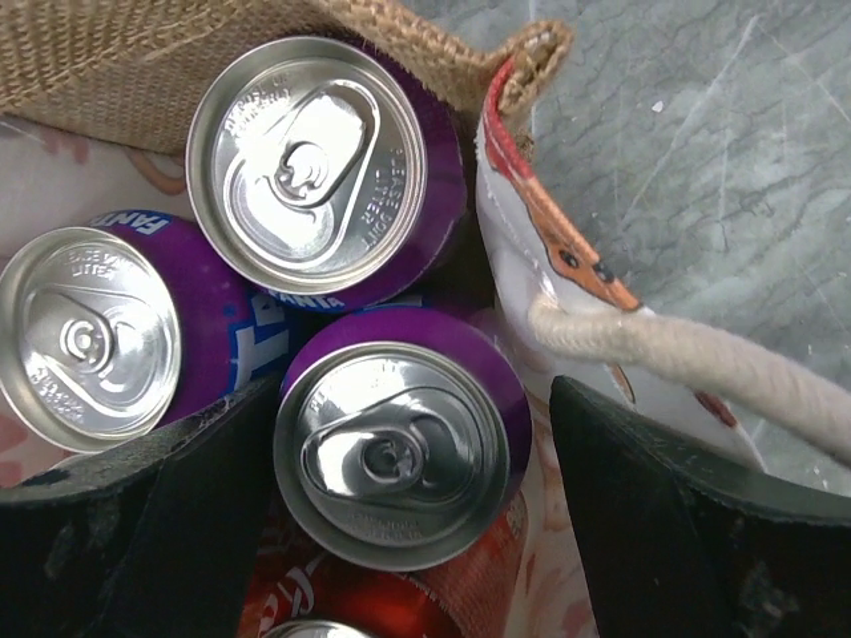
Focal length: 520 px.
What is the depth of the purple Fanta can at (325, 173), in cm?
11.1
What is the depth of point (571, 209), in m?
0.214
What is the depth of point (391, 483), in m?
0.113
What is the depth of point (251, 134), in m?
0.111
